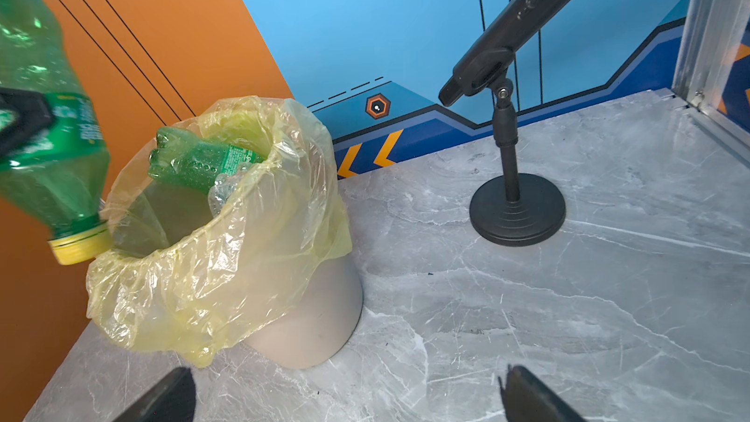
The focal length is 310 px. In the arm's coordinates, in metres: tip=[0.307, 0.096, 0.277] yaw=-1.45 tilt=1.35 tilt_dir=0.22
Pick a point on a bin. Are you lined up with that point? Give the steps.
Bin: at (307, 318)
Where the gripper would land if it went straight down: below the image
Gap right in the image ≈ -0.122 m
Gap up in the image ≈ 0.142 m
Image right, in the arm's axes = (cos(yaw), sin(yaw)) = (cos(-1.45), sin(-1.45)) = (0.121, -0.993)
Image up, in the arm's axes = (-sin(yaw), cos(yaw)) = (0.993, 0.121)
Move = gap right * image right + gap up * image up = -0.122 * (0.121, -0.993) + 0.142 * (0.993, 0.121) = (0.126, 0.138) m
Target = tip + move = (0.307, 0.096) + (0.126, 0.138) = (0.433, 0.234) m
Distance to move = sqrt(0.126^2 + 0.138^2) = 0.187 m
Lined up (within 0.02 m)? 0.187 >= 0.02, so no
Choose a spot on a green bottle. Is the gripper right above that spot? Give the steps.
Green bottle: at (23, 44)
Where the gripper would land if it went straight down: below the image
Gap right in the image ≈ -0.147 m
Gap up in the image ≈ 0.151 m
Image right, in the arm's axes = (cos(yaw), sin(yaw)) = (cos(-1.45), sin(-1.45)) = (0.121, -0.993)
Image up, in the arm's axes = (-sin(yaw), cos(yaw)) = (0.993, 0.121)
Move = gap right * image right + gap up * image up = -0.147 * (0.121, -0.993) + 0.151 * (0.993, 0.121) = (0.132, 0.164) m
Target = tip + move = (0.307, 0.096) + (0.132, 0.164) = (0.439, 0.260) m
Distance to move = sqrt(0.132^2 + 0.164^2) = 0.211 m
Lined up (within 0.02 m)? 0.211 >= 0.02, so no
